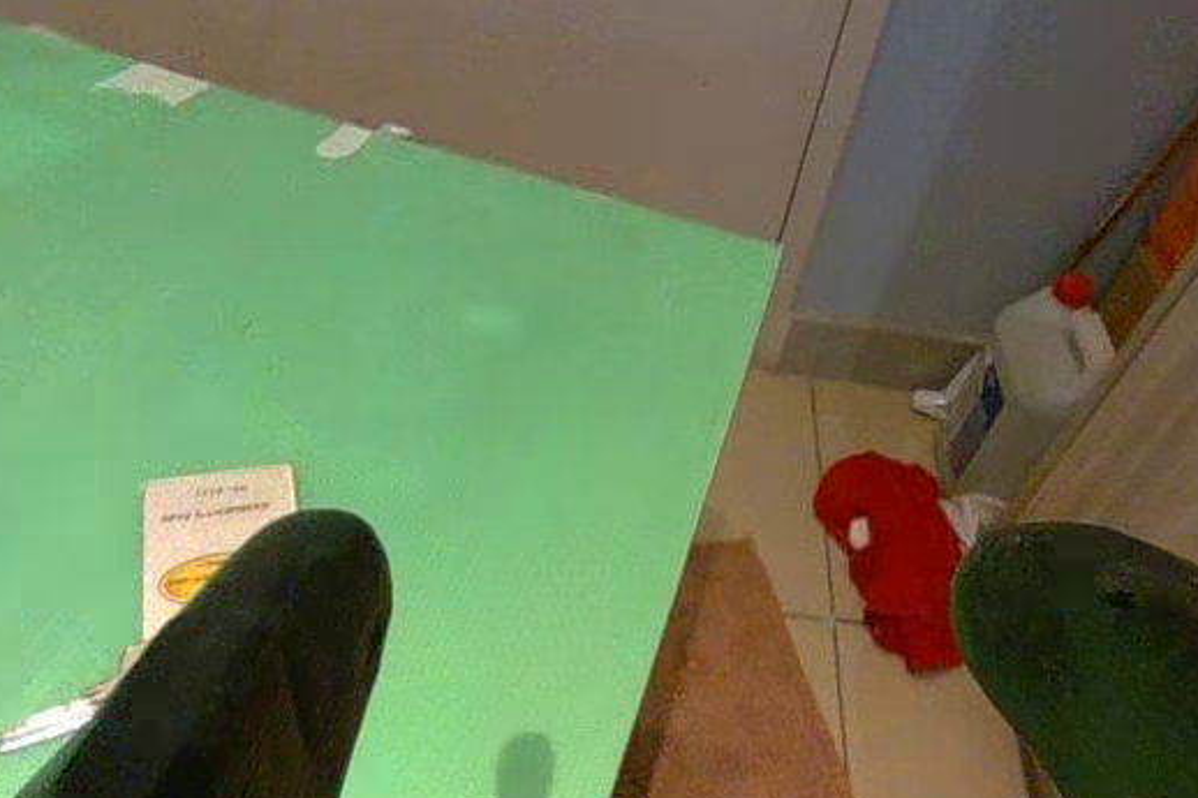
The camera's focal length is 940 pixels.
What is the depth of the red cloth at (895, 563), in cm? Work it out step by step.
Physical size ≈ 11.5 cm
Opposite edges: (855, 582), (956, 536)
Apparent size = √((956 − 855)² + (582 − 536)²) = 111 px
Distance from the camera = focal length × physical size ÷ apparent size = 940 × 11.5 ÷ 111 = 97.4 cm
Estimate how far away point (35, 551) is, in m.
0.308
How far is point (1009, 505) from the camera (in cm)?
92.3
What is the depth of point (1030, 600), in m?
0.089
